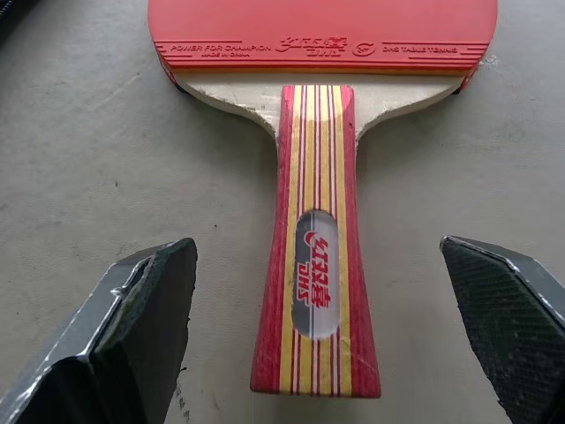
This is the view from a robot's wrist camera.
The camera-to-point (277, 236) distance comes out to 9.7 cm.
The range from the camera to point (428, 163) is 13.0 cm.
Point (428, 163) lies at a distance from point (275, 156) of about 5.7 cm.
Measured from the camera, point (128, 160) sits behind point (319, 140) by 2.6 cm.
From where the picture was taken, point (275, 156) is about 13.3 cm away.
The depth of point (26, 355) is 10.7 cm.
